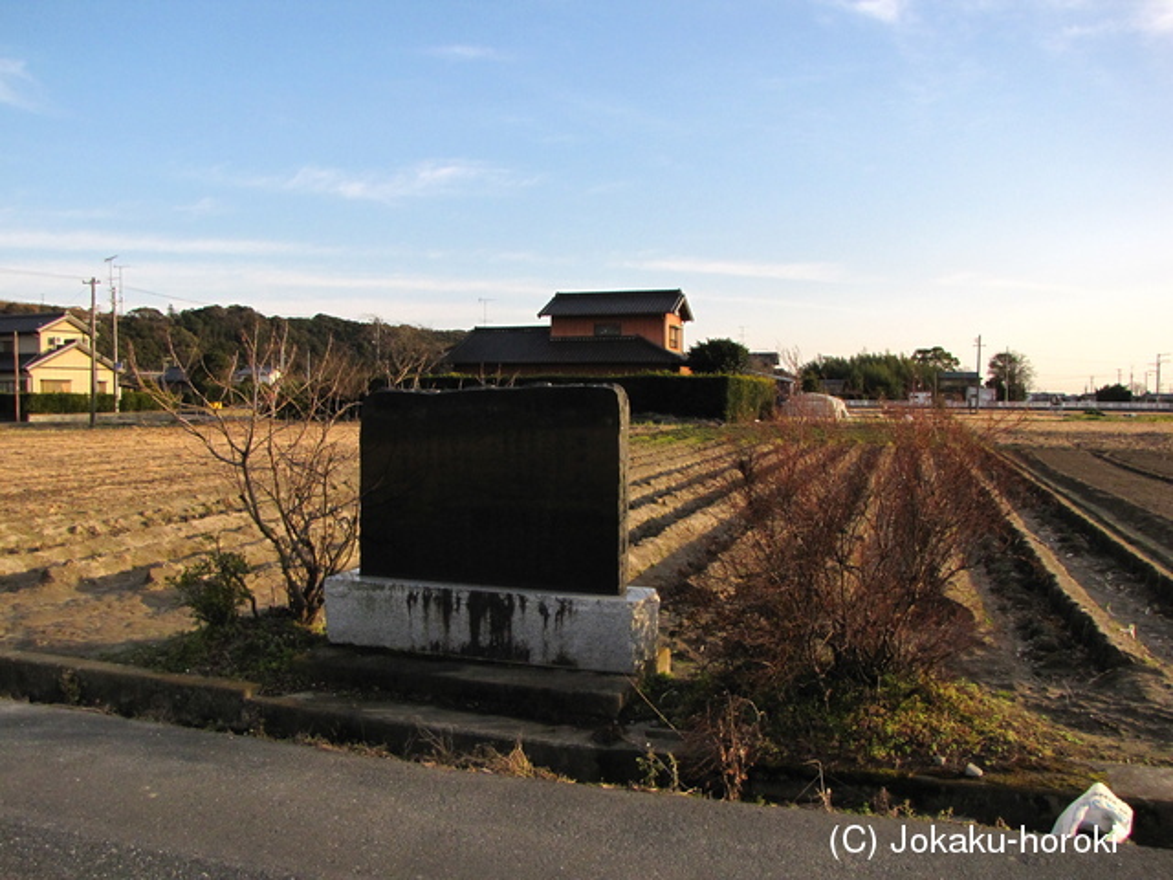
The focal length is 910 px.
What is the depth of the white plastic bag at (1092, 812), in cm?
305.1
